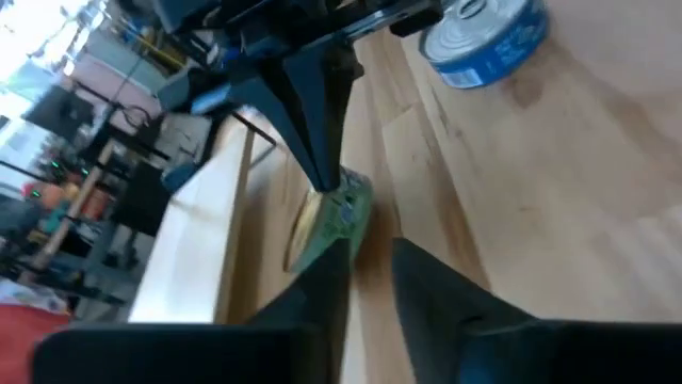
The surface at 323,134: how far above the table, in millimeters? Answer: Approximately 84mm.
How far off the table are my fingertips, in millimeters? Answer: Approximately 98mm.
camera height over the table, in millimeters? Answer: Approximately 178mm.
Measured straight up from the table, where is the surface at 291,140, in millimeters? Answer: Approximately 93mm.
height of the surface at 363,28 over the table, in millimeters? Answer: Approximately 102mm.
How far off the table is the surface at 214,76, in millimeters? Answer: Approximately 138mm.
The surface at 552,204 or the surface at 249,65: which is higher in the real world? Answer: The surface at 249,65.
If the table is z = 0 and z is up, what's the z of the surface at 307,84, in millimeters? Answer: Approximately 107mm.
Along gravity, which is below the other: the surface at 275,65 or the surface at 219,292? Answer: The surface at 219,292.
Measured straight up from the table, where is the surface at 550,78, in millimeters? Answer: Approximately 0mm.
